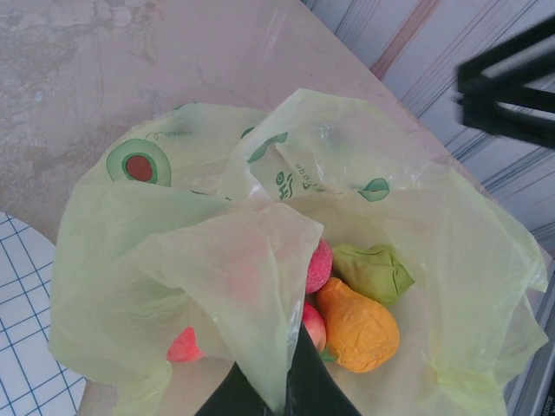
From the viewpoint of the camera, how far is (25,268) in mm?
265

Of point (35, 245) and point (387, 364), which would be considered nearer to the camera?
point (35, 245)

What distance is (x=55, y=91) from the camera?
355 mm

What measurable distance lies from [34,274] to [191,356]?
14.1 centimetres

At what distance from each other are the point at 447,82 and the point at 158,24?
471mm

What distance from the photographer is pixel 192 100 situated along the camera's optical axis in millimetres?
415

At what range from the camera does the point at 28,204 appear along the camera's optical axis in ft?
0.961

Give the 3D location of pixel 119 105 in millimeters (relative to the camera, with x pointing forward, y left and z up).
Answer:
(375, 173, 112)

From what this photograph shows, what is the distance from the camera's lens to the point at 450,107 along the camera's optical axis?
589mm

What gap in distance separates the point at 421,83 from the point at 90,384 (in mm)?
643

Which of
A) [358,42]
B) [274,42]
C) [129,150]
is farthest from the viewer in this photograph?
[358,42]

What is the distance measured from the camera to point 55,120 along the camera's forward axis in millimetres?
339

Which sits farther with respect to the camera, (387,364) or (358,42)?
(358,42)

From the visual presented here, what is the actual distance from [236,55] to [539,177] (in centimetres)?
52.0

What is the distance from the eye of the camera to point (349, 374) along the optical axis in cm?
31.9

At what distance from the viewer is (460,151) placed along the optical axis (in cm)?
61.2

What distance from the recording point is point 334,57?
22.38 inches

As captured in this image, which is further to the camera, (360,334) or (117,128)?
(117,128)

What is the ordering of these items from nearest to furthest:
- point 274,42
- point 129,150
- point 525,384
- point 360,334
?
1. point 129,150
2. point 360,334
3. point 525,384
4. point 274,42

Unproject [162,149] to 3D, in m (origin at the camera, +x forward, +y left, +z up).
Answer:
(0.253, 0.084, 0.042)

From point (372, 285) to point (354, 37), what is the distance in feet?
1.721

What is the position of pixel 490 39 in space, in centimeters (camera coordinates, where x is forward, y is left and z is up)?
(50.6, -32.8, 25.2)

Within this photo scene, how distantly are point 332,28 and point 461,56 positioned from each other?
0.256 meters
